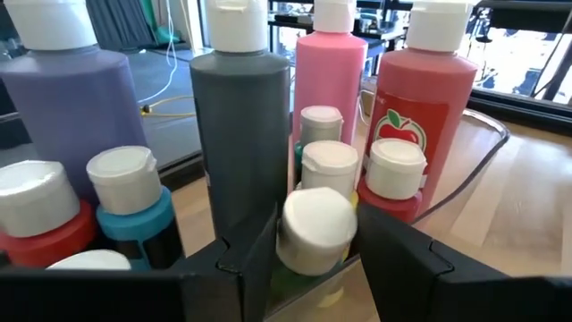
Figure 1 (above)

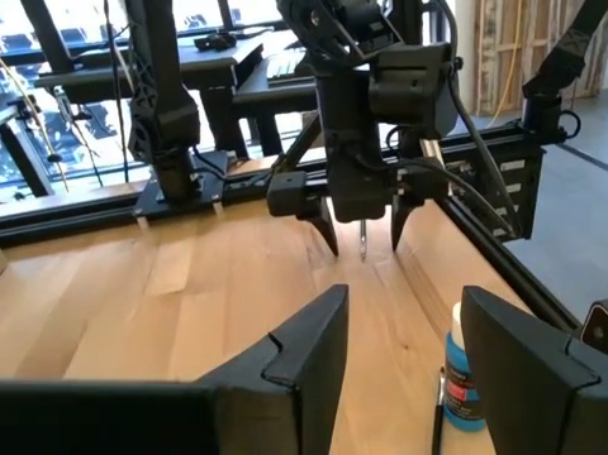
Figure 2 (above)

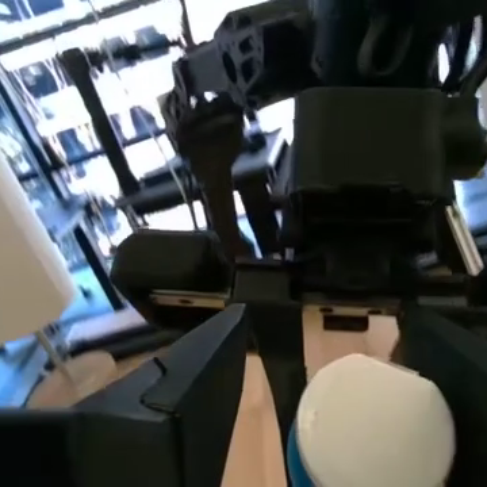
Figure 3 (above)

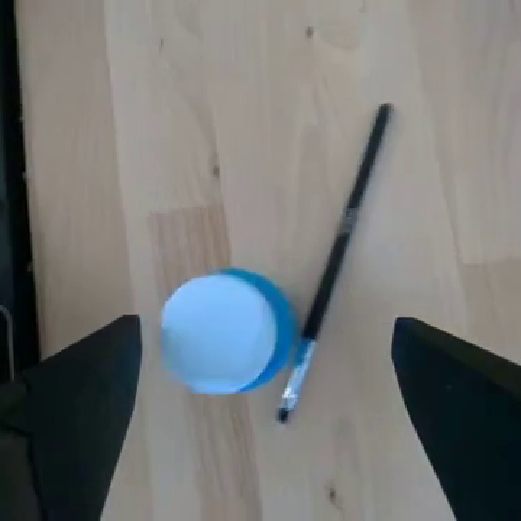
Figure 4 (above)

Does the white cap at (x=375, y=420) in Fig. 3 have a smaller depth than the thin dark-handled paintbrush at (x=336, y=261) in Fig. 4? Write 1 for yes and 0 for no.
1

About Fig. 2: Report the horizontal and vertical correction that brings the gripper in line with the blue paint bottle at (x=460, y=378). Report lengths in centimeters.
Right: 5.0 centimetres, then down: 12.4 centimetres.

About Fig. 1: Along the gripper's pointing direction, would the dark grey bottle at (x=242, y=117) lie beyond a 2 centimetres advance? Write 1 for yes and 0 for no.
1

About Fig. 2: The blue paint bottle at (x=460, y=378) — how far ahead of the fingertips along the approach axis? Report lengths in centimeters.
Roughly 11.9 centimetres.

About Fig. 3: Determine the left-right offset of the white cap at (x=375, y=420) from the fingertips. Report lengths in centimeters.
Right: 0.6 centimetres.

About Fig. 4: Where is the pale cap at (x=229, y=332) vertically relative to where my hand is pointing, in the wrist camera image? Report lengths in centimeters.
Up: 0.2 centimetres.

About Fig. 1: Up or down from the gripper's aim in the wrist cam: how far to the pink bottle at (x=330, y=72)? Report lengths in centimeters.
Up: 4.7 centimetres.

